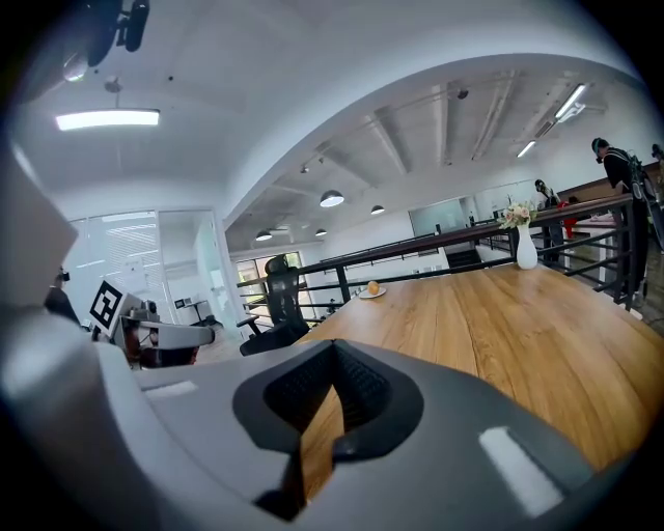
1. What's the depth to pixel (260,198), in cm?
463.3
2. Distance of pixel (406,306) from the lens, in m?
0.572
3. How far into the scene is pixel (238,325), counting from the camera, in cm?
124.8
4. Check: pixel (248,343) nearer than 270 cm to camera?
Yes
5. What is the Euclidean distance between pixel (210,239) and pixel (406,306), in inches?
125.6
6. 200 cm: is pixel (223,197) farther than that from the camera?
Yes
